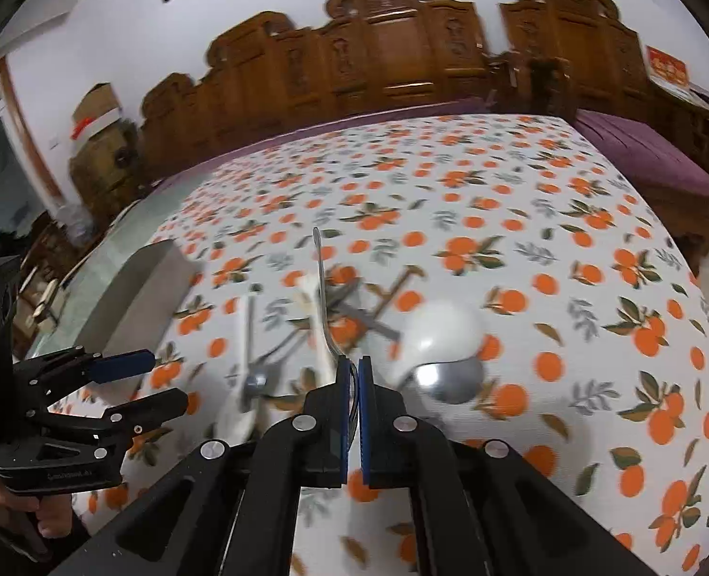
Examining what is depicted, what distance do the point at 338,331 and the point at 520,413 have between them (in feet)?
0.456

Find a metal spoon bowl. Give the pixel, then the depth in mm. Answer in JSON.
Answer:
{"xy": [447, 377], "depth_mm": 161}

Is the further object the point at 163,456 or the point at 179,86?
the point at 179,86

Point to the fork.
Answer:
[321, 296]

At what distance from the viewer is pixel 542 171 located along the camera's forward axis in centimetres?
29.5

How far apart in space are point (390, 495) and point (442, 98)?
1243mm

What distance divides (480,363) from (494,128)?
17.68 inches

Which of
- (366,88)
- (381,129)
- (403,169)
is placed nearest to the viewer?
(403,169)

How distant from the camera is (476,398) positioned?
154 mm

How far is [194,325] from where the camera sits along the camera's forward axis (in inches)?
10.55

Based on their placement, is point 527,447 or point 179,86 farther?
point 179,86

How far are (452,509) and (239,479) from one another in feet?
0.178

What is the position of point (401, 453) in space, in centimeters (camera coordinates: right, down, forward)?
(1.3, 4.5, 6.9)

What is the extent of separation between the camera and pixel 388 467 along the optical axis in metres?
0.064

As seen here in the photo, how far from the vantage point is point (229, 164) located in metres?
0.680

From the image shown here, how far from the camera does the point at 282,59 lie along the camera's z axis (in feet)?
3.344

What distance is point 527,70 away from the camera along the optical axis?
426 mm

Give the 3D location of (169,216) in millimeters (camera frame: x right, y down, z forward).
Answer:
(-421, -166, 557)

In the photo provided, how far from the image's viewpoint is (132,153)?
1.361 meters

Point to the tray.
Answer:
(131, 301)
